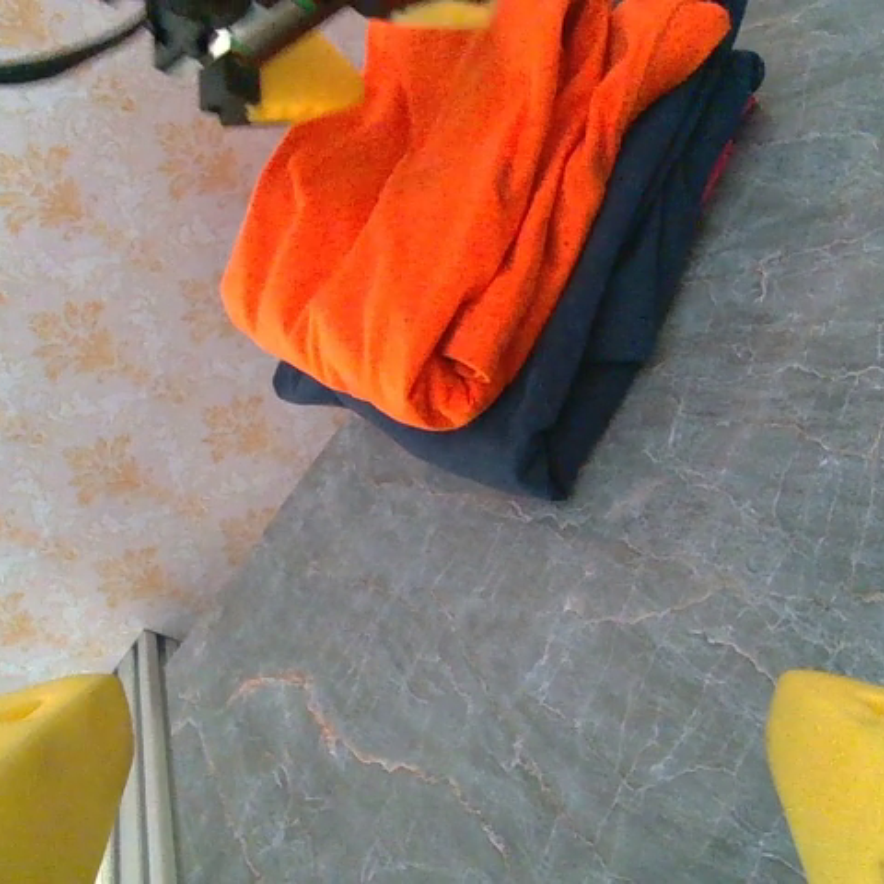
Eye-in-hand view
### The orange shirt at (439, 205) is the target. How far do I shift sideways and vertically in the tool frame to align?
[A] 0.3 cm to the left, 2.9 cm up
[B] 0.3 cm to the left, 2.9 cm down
A

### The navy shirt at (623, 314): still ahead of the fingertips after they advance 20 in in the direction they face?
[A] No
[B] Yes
A

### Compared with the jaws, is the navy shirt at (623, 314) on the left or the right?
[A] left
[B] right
B

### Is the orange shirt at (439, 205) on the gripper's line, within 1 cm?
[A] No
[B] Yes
A

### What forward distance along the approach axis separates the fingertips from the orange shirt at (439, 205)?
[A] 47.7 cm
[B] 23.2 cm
B

